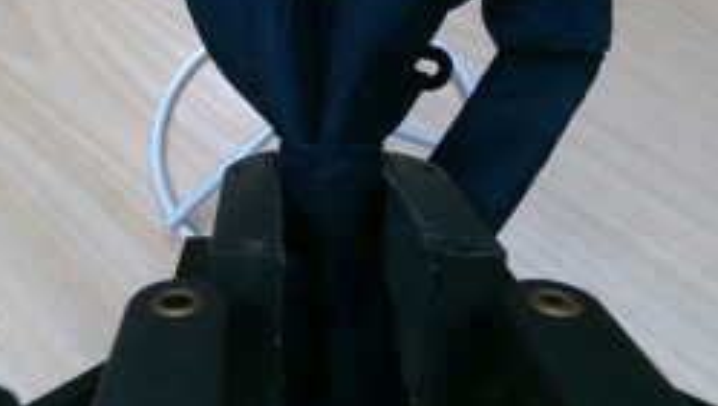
Q: Relative to the camera, is pixel column 145, row 7 nearer than pixel column 18, row 260? (yes/no)
A: No.
Q: How much distance separates the camera from pixel column 621, row 35?
A: Approx. 28.1 cm.
Q: Which sits closer to the camera, pixel column 431, row 332 or pixel column 647, row 30, in this frame?
A: Pixel column 431, row 332.
Q: Compute the depth of pixel column 93, row 50 in camera coordinates.
A: Approx. 27.2 cm.
Q: Tell me the distance from the viewpoint to pixel column 67, row 96.
A: Approx. 26.1 cm.
